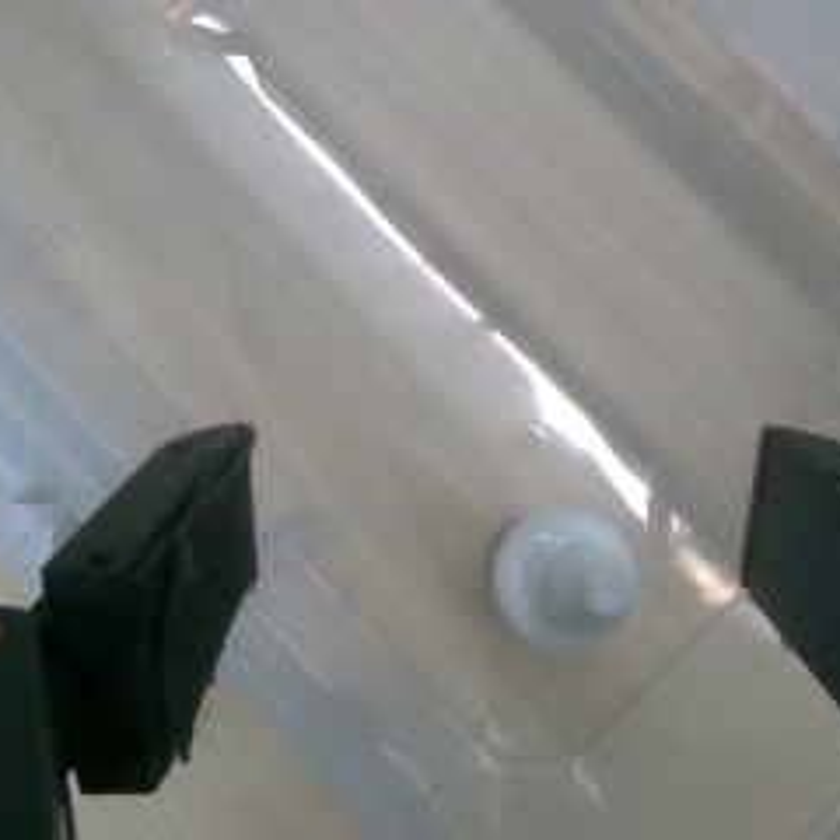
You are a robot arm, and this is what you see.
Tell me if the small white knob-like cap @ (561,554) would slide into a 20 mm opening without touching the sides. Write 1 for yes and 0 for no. 0
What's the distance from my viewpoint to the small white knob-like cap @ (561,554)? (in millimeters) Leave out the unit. 217
